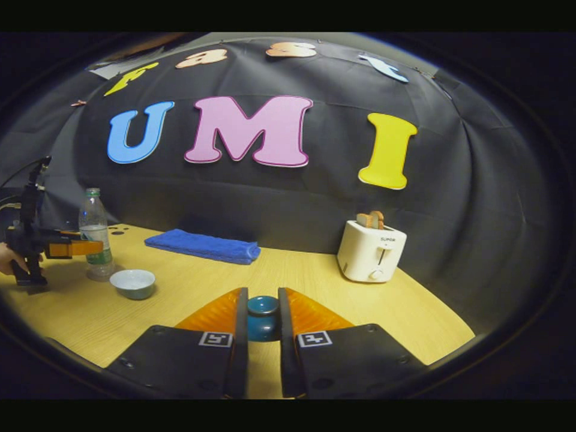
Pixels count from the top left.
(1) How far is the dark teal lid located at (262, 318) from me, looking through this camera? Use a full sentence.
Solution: In camera coordinates, the dark teal lid located at (262, 318) has a depth of 4.2 inches.
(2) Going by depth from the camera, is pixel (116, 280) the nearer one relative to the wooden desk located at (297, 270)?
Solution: Yep.
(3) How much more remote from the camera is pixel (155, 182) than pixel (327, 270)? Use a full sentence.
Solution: With pixel (327, 270) set to zero depth, pixel (155, 182) sits at 3.5 inches.
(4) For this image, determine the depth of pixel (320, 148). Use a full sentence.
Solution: Relative to the camera, pixel (320, 148) sits at a depth of 21.7 inches.
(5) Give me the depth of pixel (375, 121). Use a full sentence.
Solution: From where the picture was taken, pixel (375, 121) is about 21.0 inches away.
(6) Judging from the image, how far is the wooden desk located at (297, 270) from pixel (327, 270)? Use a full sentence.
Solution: Taking depth into account, the wooden desk located at (297, 270) and pixel (327, 270) are 3.2 inches apart.
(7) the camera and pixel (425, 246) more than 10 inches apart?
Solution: Yep.
